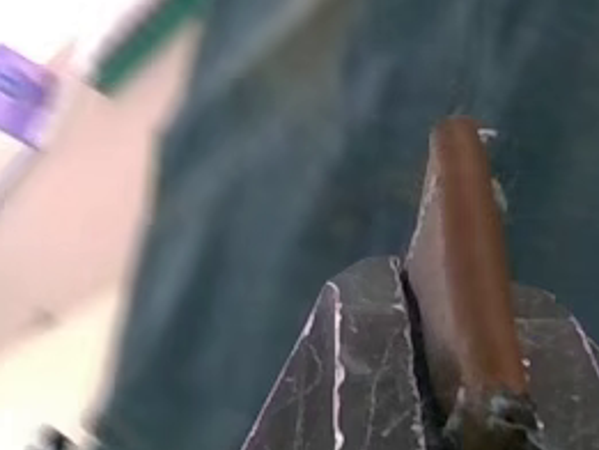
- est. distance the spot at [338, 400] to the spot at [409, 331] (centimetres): 1.1
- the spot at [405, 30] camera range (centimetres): 35.1
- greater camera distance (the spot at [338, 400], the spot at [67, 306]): spot at [67, 306]
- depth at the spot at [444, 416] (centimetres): 6.8
